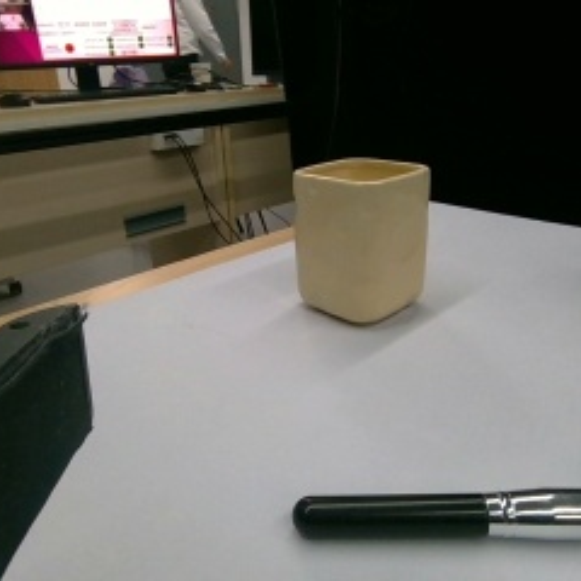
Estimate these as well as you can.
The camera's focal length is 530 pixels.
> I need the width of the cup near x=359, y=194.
97 millimeters
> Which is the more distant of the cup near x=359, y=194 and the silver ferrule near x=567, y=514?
the cup
